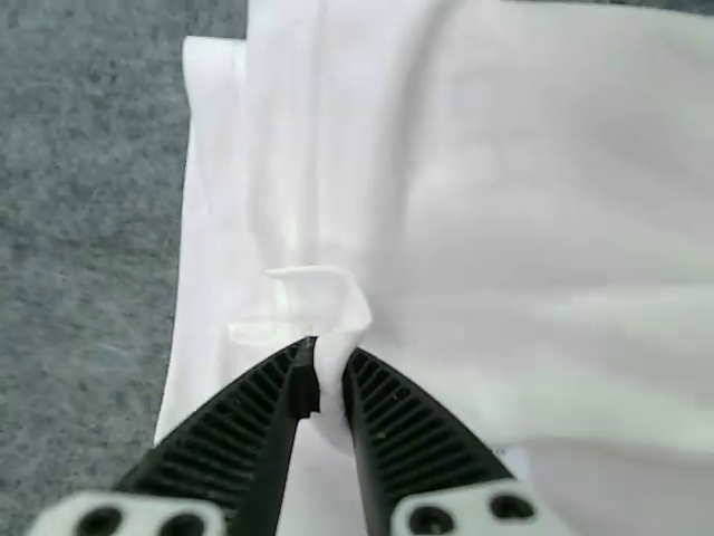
Q: Checking: how far is the white shirt near x=502, y=223 from my camera right now? (Unit: centimeters)
A: 13.4
Q: Could you estimate how far the point at x=667, y=322 is from the camera? (Unit: centimeters)
A: 13.5
Q: What depth would a depth sensor at the camera report for the point at x=305, y=271? (Unit: centimeters)
A: 13.7
Q: Between the point at x=218, y=251 and the white shirt near x=502, y=223, how far is it? (Unit: centimeters)
A: 7.7
